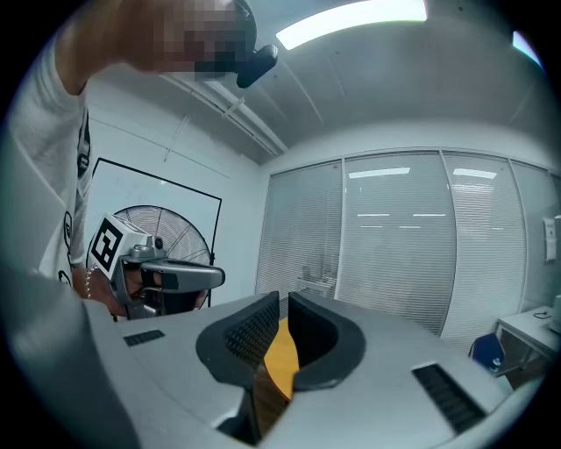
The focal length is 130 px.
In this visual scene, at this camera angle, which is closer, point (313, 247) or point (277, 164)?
point (313, 247)

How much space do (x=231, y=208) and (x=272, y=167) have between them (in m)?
1.01

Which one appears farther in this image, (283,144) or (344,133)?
(283,144)

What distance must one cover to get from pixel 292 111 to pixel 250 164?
121.2 centimetres

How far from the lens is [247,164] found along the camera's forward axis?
6.812 feet

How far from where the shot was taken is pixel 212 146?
1.61 m

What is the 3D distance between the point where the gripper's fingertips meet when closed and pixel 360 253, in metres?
1.39

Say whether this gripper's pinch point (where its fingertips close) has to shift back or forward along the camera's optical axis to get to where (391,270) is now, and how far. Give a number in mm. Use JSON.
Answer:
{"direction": "forward", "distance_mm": 905}

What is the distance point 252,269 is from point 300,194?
1.31 m

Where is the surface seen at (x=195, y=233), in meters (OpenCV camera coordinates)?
(-0.653, 0.066, 0.897)

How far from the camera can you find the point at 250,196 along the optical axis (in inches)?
82.87

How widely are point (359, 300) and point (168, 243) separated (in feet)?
5.64

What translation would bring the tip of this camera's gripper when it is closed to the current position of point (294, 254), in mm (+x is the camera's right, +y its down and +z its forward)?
(153, 316, 1507)

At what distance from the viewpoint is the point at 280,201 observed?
192.5cm

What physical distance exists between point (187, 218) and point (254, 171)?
1378mm

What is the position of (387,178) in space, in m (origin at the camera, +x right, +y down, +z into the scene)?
(1.176, -0.524, 1.218)

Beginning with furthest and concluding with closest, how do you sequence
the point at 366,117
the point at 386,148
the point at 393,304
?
the point at 366,117 → the point at 386,148 → the point at 393,304

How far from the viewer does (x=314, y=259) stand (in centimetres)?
146.4

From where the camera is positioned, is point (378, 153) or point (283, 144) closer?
point (378, 153)

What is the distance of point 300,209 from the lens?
1717mm

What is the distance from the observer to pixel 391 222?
3.653 feet

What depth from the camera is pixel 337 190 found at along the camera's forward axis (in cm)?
150.6

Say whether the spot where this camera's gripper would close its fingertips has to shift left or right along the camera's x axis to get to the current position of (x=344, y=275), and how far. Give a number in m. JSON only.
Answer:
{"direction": "right", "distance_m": 0.653}

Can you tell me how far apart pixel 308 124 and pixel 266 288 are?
2.74m

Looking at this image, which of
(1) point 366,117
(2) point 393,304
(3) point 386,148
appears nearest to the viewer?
(2) point 393,304

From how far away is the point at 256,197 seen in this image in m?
2.22

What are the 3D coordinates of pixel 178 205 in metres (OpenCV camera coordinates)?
(-1.129, -0.211, 1.217)
